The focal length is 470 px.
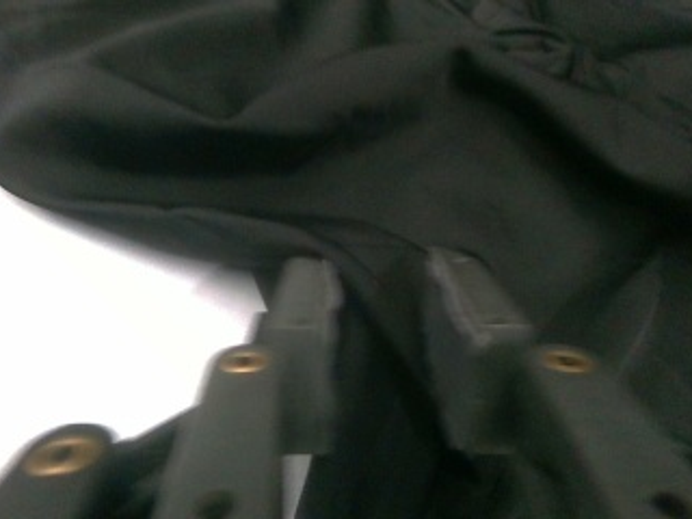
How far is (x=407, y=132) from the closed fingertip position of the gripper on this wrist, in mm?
71

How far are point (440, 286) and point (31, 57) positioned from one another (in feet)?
0.431

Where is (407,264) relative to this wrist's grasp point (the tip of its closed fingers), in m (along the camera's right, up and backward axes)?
(0.009, 0.006, -0.007)

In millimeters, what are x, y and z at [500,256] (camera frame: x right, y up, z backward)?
(45, 1, -138)

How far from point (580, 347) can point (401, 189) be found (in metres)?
0.066

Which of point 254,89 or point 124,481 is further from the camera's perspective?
point 254,89

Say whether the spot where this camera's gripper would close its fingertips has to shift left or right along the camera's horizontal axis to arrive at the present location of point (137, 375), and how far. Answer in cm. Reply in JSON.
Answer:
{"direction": "left", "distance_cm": 5.4}

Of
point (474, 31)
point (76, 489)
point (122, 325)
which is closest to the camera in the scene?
point (76, 489)

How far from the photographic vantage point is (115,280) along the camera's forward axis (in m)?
0.114

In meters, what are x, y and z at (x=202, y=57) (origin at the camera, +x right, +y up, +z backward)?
(-0.047, 0.066, -0.151)

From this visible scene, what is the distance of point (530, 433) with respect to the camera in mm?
68

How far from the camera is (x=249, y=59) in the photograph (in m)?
0.160

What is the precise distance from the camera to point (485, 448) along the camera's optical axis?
77 millimetres

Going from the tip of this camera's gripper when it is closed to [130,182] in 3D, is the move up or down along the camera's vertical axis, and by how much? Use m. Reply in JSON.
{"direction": "up", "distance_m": 0.027}

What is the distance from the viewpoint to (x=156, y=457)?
0.061 meters

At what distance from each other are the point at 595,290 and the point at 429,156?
0.216ft

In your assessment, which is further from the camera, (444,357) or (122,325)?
(122,325)

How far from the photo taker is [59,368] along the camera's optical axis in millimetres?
101

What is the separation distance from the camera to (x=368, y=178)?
0.469 ft

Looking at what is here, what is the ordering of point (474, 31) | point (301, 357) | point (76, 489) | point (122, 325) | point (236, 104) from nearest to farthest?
point (76, 489)
point (301, 357)
point (122, 325)
point (236, 104)
point (474, 31)

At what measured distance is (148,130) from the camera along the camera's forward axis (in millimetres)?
116

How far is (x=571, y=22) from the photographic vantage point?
0.220 meters

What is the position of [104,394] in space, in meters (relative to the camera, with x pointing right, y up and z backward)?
(-0.053, -0.030, -0.101)

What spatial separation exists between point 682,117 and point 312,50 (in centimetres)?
16.1

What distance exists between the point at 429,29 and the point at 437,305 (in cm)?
15.1

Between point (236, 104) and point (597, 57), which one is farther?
point (597, 57)

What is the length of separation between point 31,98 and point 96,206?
36 millimetres
